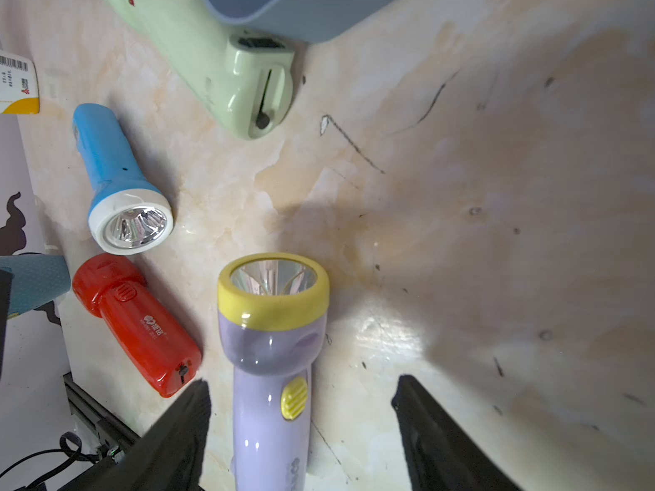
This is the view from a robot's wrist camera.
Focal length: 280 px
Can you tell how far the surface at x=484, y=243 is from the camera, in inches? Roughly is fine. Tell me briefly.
Measured from the camera, the surface at x=484, y=243 is 4 in away.
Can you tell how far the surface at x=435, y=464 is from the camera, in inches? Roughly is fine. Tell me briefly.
Measured from the camera, the surface at x=435, y=464 is 3 in away.
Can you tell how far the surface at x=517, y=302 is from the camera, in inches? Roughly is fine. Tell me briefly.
Measured from the camera, the surface at x=517, y=302 is 4 in away.
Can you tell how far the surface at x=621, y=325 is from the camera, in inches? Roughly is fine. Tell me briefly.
Measured from the camera, the surface at x=621, y=325 is 3 in away.
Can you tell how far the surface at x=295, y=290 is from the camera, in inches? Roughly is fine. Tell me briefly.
Measured from the camera, the surface at x=295, y=290 is 5 in away.
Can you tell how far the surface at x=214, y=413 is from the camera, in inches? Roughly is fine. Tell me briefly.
Measured from the camera, the surface at x=214, y=413 is 8 in away.
